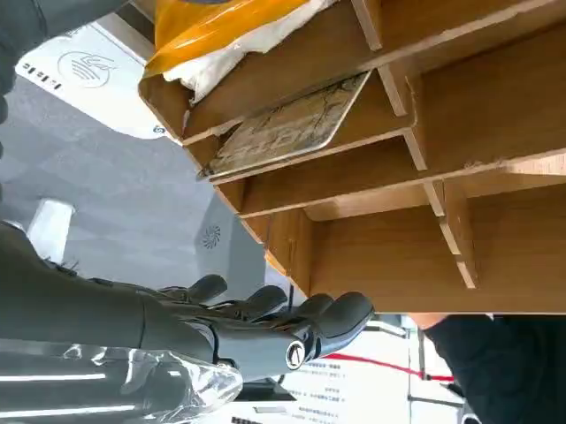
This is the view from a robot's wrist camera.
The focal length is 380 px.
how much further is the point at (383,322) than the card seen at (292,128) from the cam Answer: About 510.8 cm
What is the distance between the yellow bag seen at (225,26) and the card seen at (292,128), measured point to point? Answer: About 5.1 cm
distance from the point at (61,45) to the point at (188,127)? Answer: About 9.6 cm
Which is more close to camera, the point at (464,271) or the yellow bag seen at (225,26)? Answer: The yellow bag seen at (225,26)
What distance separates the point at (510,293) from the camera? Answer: About 18.0 cm
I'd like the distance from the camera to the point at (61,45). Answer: About 19.7 cm
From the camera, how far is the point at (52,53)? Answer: About 20.3 cm
